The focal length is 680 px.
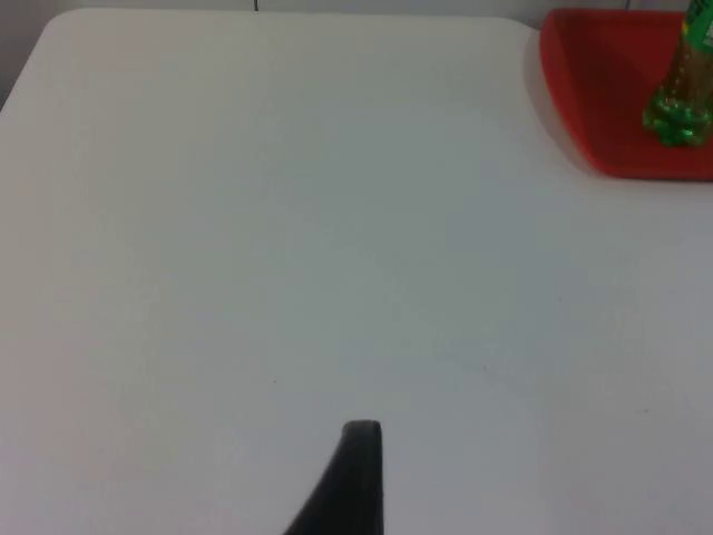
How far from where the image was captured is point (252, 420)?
1.419 ft

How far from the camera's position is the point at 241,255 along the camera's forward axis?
20.53 inches

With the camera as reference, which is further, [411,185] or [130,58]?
[130,58]

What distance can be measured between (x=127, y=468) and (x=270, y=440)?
0.09 meters

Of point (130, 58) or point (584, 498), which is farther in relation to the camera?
point (130, 58)

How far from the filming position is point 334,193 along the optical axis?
0.57 metres

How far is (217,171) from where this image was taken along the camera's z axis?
1.913 ft

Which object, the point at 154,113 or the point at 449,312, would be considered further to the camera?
the point at 154,113

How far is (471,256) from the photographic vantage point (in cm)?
52.8

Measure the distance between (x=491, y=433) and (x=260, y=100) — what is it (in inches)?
15.21

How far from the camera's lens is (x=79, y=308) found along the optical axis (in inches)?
19.09

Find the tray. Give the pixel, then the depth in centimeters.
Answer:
(602, 99), 65.9 centimeters

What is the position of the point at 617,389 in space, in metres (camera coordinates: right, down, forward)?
(0.170, 0.073, 0.456)

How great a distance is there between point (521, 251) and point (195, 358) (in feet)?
0.85

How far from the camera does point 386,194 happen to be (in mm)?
571

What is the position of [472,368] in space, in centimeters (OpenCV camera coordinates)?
(7.6, 6.0, 46.2)

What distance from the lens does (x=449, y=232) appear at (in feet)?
1.79

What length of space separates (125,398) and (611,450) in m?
0.31
